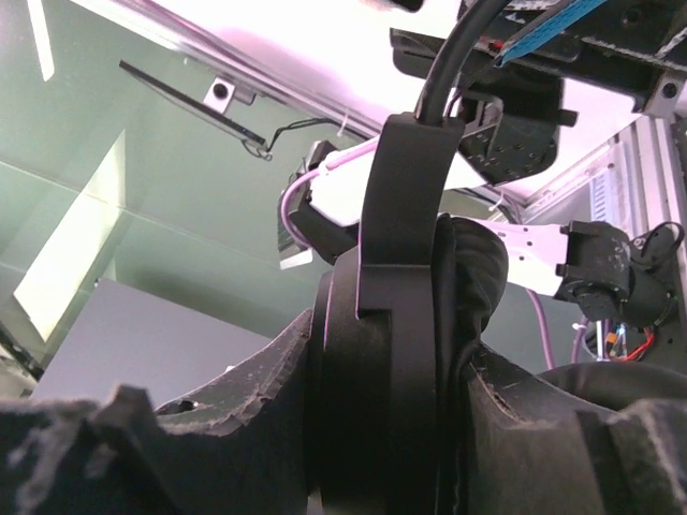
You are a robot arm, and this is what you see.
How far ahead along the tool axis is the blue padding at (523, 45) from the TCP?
Roughly 0.091 m.
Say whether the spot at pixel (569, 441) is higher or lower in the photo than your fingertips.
In the photo, the spot at pixel (569, 441) appears lower than the fingertips.
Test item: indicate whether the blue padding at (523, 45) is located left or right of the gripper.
Right, I think.
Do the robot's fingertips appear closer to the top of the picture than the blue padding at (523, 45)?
No.
